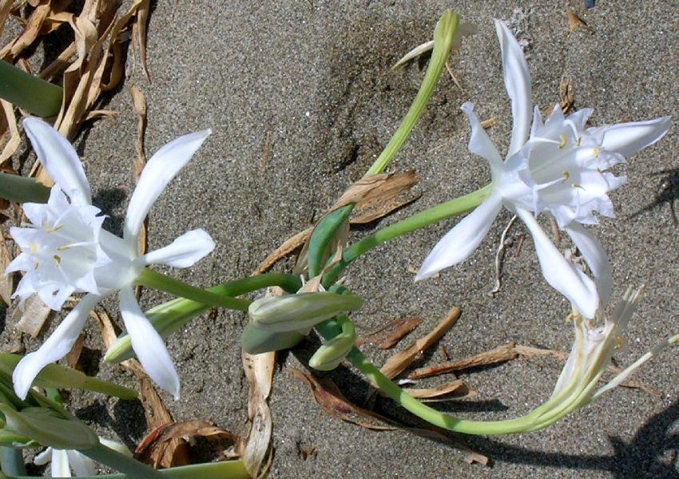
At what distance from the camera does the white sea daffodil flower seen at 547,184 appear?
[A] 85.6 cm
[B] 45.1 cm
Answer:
[B]
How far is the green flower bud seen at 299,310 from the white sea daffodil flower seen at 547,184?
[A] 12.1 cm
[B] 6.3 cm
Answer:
[A]
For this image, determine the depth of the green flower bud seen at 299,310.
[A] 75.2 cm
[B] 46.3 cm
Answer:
[B]
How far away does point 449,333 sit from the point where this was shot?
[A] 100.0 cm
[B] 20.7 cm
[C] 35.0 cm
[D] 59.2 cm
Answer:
[D]
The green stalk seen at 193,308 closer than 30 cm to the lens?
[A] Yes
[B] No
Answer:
[B]
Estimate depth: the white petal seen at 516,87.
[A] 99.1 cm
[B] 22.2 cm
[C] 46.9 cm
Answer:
[C]
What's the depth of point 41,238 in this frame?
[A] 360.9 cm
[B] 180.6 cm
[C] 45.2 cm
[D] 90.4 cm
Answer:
[C]
